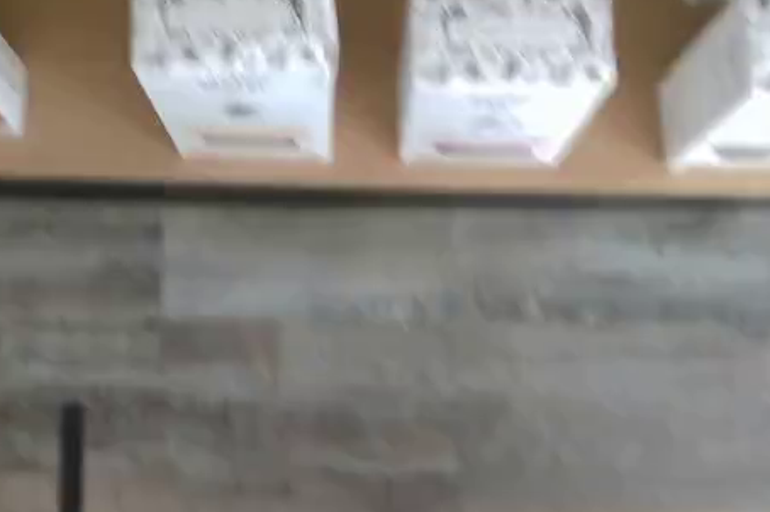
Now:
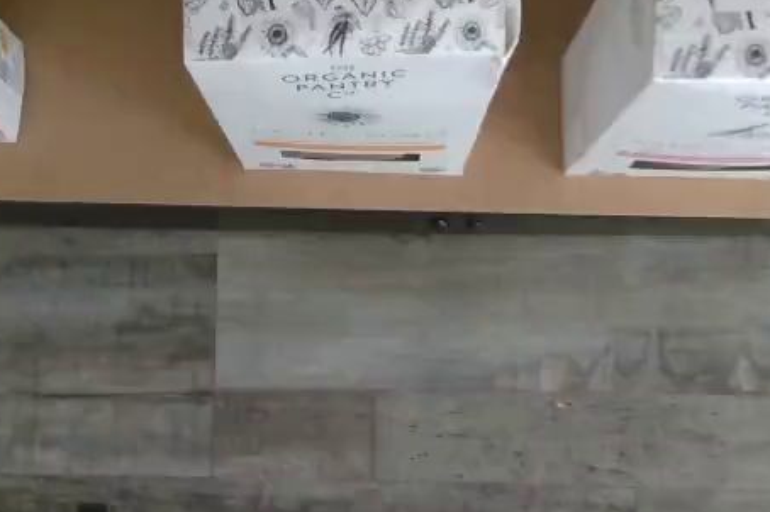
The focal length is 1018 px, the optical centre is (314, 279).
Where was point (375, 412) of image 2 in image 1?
[277, 336]
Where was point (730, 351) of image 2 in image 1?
[523, 292]
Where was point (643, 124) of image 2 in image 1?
[426, 119]
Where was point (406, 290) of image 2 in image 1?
[300, 250]
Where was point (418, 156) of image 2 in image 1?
[292, 139]
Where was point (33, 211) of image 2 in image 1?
[30, 192]
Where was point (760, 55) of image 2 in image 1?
[476, 70]
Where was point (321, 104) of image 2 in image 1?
[223, 101]
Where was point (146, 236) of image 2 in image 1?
[112, 211]
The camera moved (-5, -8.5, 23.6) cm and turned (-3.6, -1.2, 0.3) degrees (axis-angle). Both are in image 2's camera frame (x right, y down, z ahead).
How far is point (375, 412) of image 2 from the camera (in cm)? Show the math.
In image 1: (277, 336)
Lens distortion: small
Corrected for the turn = (277, 336) rotated by (3.6, 1.2, -0.3) degrees = (299, 272)
Disparity in y = 272 - 412 = -140 px
Pixels from centre = 272 - 279 = -7 px
Depth = (focal length * move down - pixels from centre * move ahead) / disparity = (1018 * (-8.5) - (-7) * 23.6) / (-140) = (-8653 - (-165.2)) / (-140) = -8487.8 / (-140) = 60.6 cm
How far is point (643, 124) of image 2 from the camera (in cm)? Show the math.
In image 1: (426, 119)
Lens distortion: small
Corrected for the turn = (426, 119) rotated by (3.6, 1.2, -0.3) degrees = (448, 52)
Disparity in x = 448 - 643 = -195 px
Pixels from centre = 448 - 314 = 134 px
Depth = (focal length * move right - pixels from centre * move ahead) / disparity = (1018 * (-5) - 134 * 23.6) / (-195) = (-5090 - 3162.4) / (-195) = -8252.4 / (-195) = 42.3 cm
